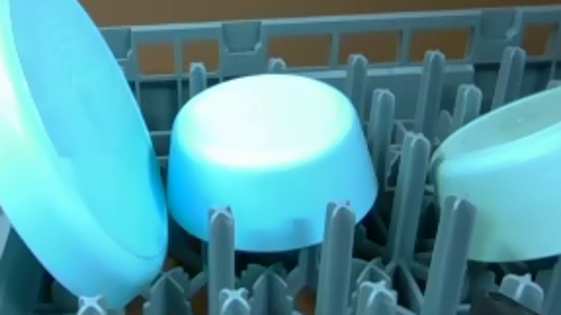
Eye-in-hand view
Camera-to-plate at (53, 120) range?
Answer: Roughly 240 millimetres.
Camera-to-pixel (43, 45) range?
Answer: Roughly 261 millimetres.
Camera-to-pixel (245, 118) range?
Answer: Roughly 340 millimetres.
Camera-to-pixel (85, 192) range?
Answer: Roughly 244 millimetres.
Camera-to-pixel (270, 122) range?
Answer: Roughly 335 millimetres.
